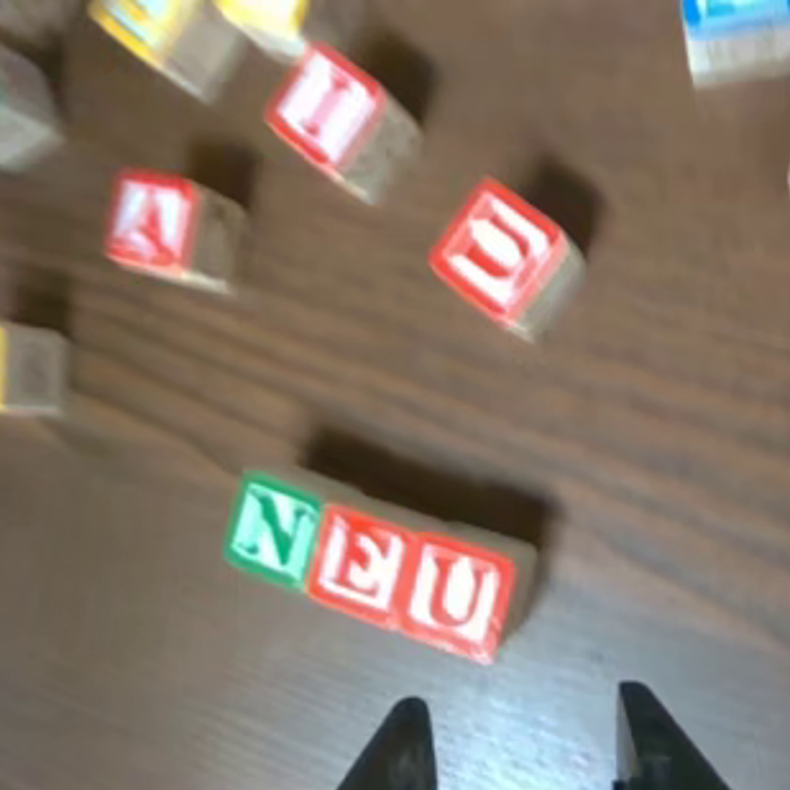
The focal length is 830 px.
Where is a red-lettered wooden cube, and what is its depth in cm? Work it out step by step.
Position in the image: (504, 256)
Edge pixels: (456, 220), (564, 302)
Size in pixels = sqrt((564 - 456)^2 + (302 - 220)^2) = 136 px
Real size ≈ 4.1 cm
Depth = focal length * real size / size in pixels = 830 * 4.1 / 136 = 25.0 cm
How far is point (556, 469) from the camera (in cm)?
25.9
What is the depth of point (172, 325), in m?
0.30
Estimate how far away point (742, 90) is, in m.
0.24
